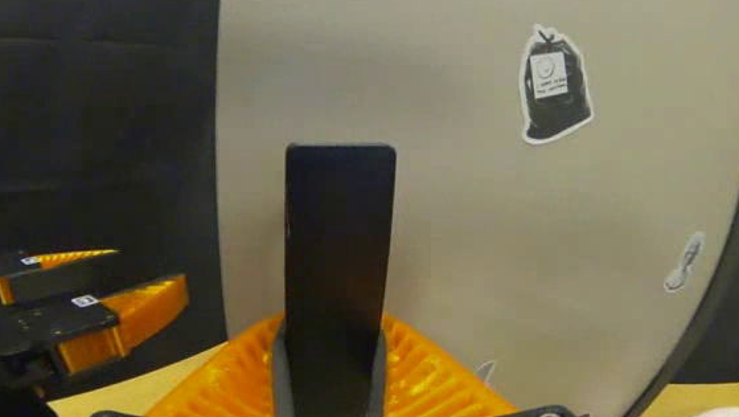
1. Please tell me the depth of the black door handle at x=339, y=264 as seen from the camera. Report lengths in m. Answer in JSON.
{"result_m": 0.119}
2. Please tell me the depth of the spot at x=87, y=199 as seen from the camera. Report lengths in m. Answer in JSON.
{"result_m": 0.546}
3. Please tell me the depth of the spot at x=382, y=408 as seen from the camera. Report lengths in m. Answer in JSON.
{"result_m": 0.095}
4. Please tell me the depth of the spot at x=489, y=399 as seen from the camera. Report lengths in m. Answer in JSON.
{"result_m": 0.098}
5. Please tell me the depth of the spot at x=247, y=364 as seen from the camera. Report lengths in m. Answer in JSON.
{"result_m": 0.114}
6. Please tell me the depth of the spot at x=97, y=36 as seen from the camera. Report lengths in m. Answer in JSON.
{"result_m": 0.470}
